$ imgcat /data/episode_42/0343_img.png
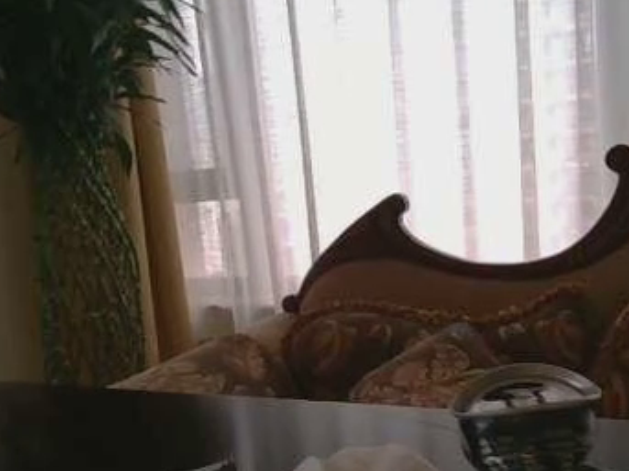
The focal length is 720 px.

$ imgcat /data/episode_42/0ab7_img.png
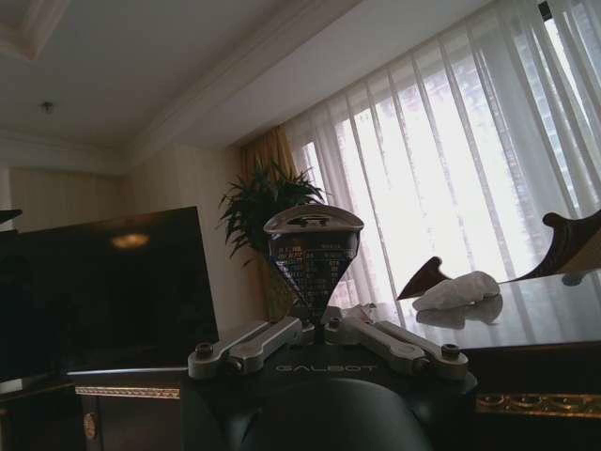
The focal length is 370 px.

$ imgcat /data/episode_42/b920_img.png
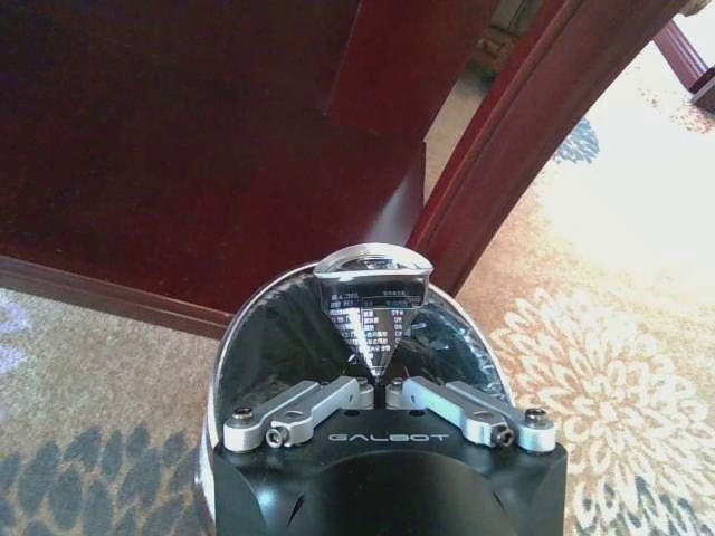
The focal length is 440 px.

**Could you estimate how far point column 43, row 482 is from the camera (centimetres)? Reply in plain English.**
Point column 43, row 482 lies at roughly 42cm from the camera.

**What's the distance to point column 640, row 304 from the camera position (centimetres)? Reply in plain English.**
The image puts point column 640, row 304 at a depth of 90cm.

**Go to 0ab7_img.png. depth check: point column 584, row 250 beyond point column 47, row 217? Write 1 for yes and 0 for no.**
0

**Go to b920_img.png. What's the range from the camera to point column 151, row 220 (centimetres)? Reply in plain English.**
Judging by eye, point column 151, row 220 is 55cm from the camera.

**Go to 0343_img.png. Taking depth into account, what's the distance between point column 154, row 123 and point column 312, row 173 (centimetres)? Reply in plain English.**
The real-world distance between point column 154, row 123 and point column 312, row 173 is approximately 65cm.

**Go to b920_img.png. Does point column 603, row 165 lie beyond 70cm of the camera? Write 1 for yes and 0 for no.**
1

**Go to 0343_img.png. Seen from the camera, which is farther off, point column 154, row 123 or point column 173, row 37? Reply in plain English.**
Between point column 154, row 123 and point column 173, row 37, the object deeper in the scene is point column 154, row 123.

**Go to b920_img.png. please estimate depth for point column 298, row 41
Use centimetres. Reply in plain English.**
The image puts point column 298, row 41 at a depth of 68cm.

